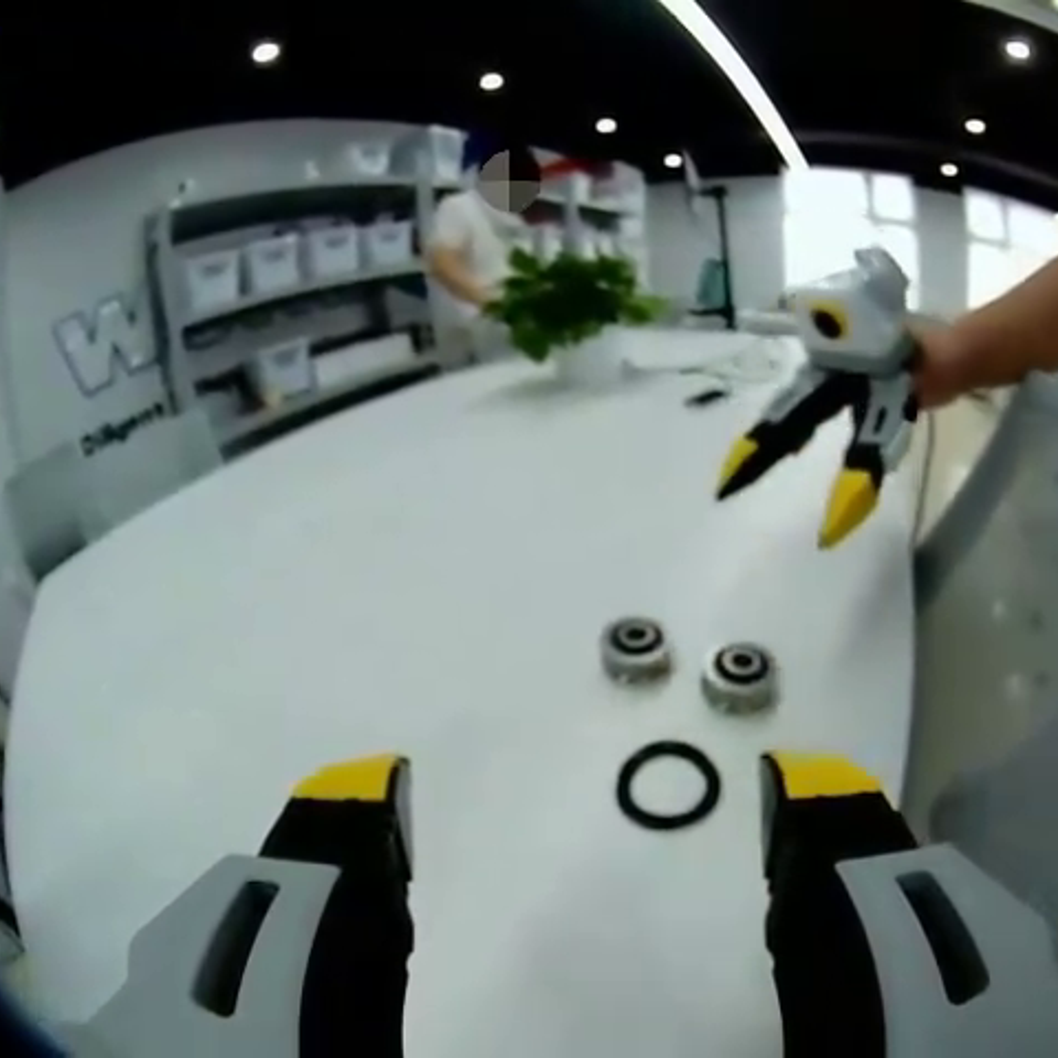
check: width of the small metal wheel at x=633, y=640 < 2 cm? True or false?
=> False
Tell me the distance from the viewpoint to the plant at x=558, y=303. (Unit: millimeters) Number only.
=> 802
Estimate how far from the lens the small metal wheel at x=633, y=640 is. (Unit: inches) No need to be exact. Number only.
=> 10
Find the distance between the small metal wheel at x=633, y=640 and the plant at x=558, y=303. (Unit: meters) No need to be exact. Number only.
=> 0.75
